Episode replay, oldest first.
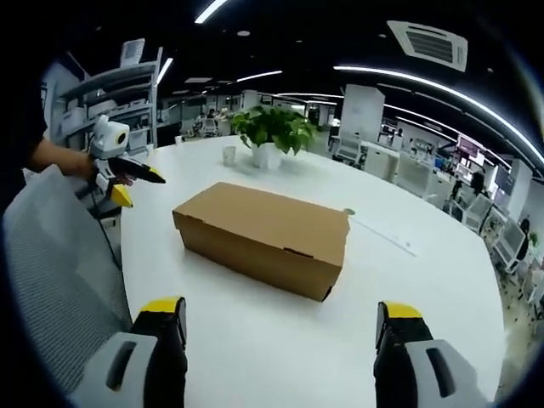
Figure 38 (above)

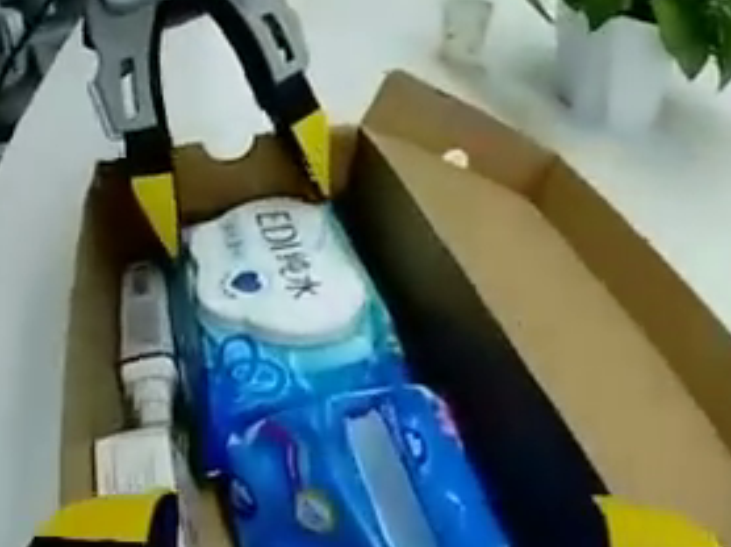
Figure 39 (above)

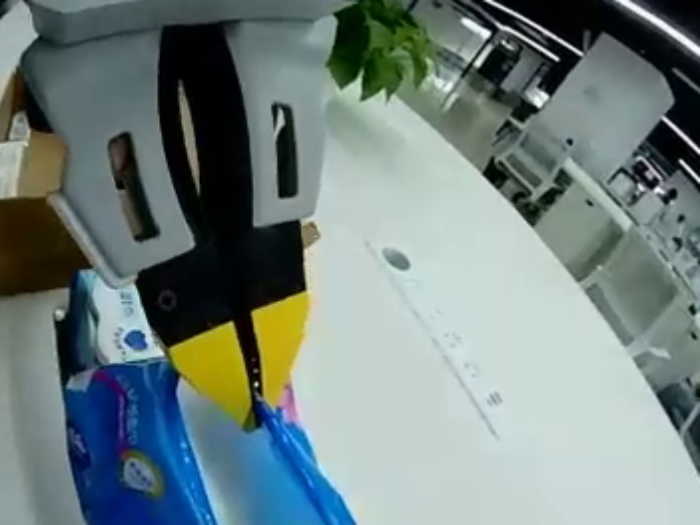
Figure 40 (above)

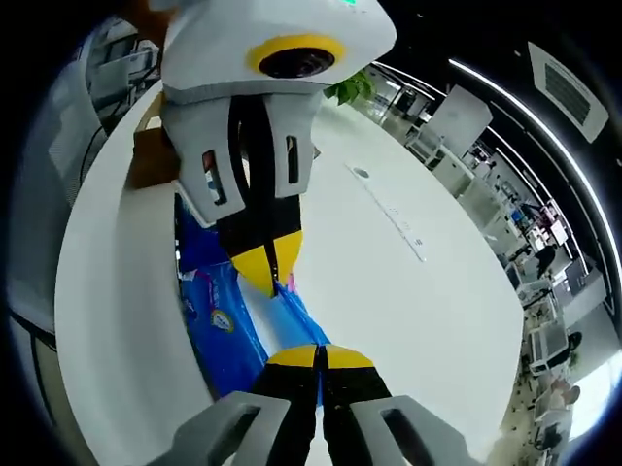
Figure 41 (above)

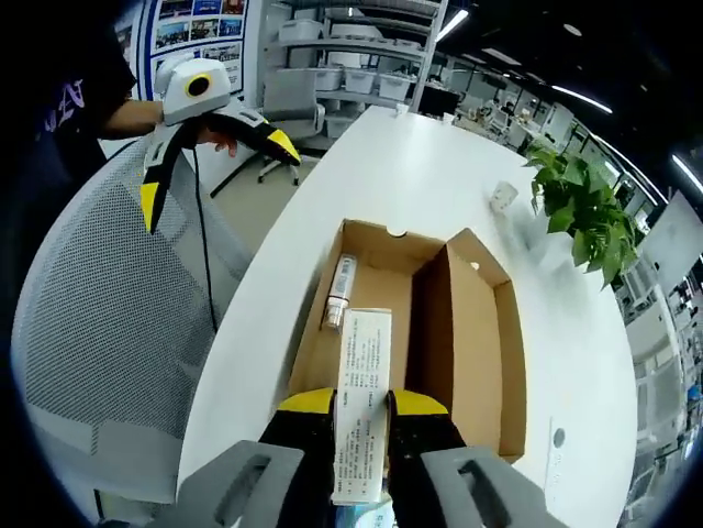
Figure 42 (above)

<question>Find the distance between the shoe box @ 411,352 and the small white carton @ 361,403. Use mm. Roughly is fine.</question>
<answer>215</answer>
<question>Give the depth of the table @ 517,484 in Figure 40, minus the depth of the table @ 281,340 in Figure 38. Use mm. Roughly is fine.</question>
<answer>149</answer>
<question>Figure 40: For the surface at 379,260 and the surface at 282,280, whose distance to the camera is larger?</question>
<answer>surface at 379,260</answer>
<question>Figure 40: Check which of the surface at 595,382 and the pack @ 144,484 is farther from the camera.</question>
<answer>surface at 595,382</answer>
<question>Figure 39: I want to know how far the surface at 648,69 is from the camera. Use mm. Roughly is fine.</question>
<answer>516</answer>
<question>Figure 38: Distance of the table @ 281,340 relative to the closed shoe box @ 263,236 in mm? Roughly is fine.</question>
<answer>151</answer>
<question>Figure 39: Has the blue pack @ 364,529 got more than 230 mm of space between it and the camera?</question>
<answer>No</answer>
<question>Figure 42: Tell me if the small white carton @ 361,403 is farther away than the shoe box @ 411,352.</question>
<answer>No</answer>
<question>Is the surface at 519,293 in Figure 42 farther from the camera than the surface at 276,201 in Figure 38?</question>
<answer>Yes</answer>
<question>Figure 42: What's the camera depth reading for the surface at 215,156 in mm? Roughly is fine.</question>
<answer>1425</answer>
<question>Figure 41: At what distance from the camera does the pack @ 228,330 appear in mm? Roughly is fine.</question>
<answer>124</answer>
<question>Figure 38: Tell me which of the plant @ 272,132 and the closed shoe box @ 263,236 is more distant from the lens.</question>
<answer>plant</answer>
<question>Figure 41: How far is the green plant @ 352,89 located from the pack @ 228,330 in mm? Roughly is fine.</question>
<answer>752</answer>
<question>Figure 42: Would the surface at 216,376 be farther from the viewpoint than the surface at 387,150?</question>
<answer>No</answer>
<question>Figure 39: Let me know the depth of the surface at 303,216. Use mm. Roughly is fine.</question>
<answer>294</answer>
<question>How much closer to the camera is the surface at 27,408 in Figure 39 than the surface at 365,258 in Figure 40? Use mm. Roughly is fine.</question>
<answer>257</answer>
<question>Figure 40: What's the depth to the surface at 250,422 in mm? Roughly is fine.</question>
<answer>126</answer>
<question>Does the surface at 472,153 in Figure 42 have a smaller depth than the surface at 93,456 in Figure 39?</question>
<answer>No</answer>
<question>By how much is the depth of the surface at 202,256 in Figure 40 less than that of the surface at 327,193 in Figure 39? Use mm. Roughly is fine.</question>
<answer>190</answer>
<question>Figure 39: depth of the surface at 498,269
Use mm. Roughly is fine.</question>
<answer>249</answer>
